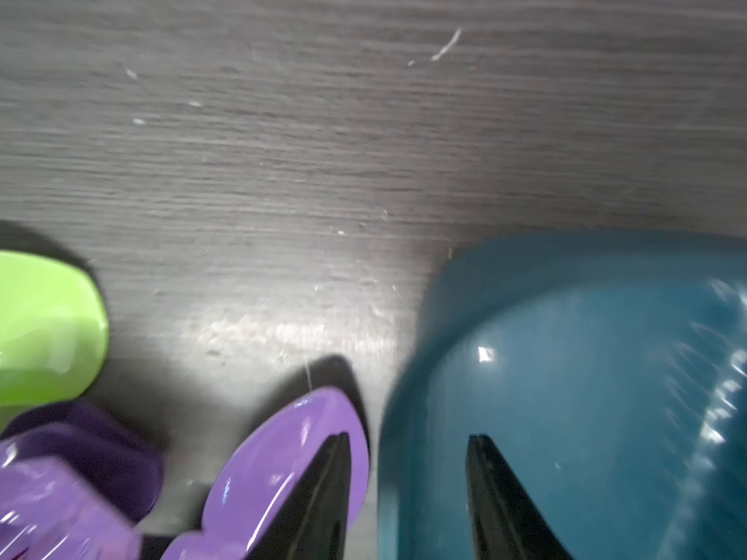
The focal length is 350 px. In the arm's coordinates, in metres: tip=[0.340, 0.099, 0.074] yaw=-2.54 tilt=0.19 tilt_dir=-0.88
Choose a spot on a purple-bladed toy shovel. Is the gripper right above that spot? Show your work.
Purple-bladed toy shovel: pixel (266, 466)
Where the gripper would land: (419, 345)
Error right in the image ~ -0.065 m
Error up in the image ~ -0.049 m
Image right, in the arm's axes = (cos(yaw), sin(yaw)) = (cos(-2.54), sin(-2.54)) = (-0.824, -0.566)
Image up, in the arm's axes = (-sin(yaw), cos(yaw)) = (0.566, -0.824)
Move = error right * image right + error up * image up = -0.065 * (-0.824, -0.566) + (-0.049) * (0.566, -0.824) = (0.026, 0.077) m
Target = tip + move = (0.340, 0.099) + (0.026, 0.077) = (0.366, 0.176) m
Distance to move = sqrt(0.026**2 + 0.077**2) = 0.081 m
Lined up (within 0.02 m)? 0.081 >= 0.02, so no
